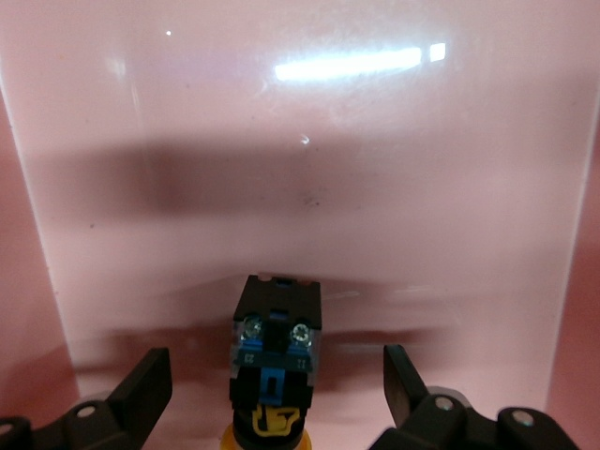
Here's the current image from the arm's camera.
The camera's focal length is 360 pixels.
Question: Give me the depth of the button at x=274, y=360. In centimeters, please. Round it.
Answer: 12 cm

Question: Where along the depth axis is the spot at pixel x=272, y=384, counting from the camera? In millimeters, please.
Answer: 124 mm

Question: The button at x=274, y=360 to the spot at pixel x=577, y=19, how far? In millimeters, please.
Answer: 153 mm

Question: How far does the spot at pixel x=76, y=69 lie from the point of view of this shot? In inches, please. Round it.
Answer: 5 in

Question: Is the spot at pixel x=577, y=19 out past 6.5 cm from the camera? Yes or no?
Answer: yes

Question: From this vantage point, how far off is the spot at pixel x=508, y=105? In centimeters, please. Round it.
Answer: 13 cm

